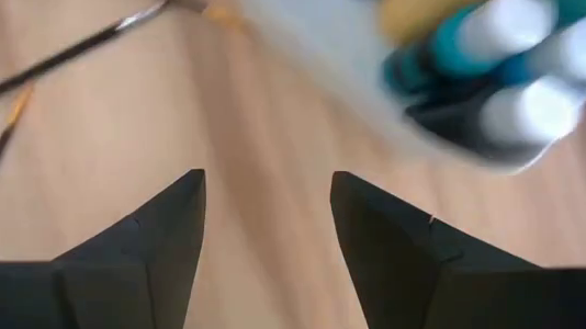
Looking at the wrist feed, should the fingers be moved up or down to point at the white cap near (510, 23)?
(A) down
(B) up
Answer:
B
Quick one: lateral offset from the jaws to the white cap near (510, 23)?
(A) left: 10.5 centimeters
(B) right: 10.5 centimeters
Answer:
B
How deep is the white cap near (510, 23) relative to the fingertips, in the gripper's pointing direction?
(A) 6.5 centimeters
(B) 4.1 centimeters
(C) 10.3 centimeters
Answer:
A
